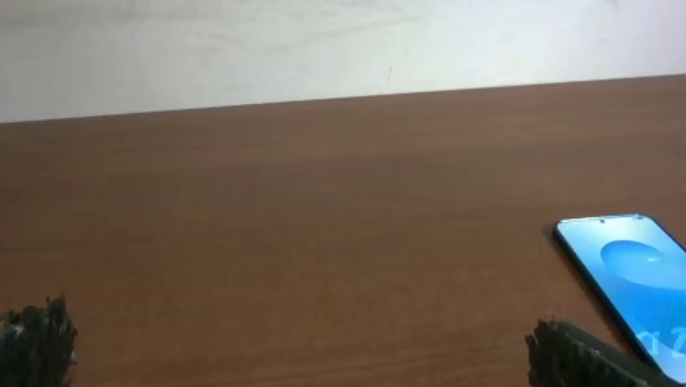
**Looking at this photo, what's the depth of point column 61, row 343 in mm? Answer in JSON.**
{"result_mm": 94}

**Tell me the distance from the viewpoint to point column 538, row 86. Report lengths in mm. Answer in JSON.**
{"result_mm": 639}

**Which is the closer of the two, point column 674, row 14 or point column 613, row 205? Answer in JSON.**
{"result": "point column 613, row 205"}

**Okay, point column 657, row 234 versus point column 110, row 179: which one's closer to the camera? Answer in JSON.**
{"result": "point column 657, row 234"}

**what's the real distance point column 657, row 234 to point column 674, row 14
Report lengths in mm. Answer in JSON.**
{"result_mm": 384}

**From where this photo was taken, how far away is point column 2, row 285 in mm? Answer in JSON.**
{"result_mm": 350}

**Now find how far point column 2, row 285 is from point column 61, row 343. Report lengths in mm. Answer in JSON.**
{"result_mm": 324}

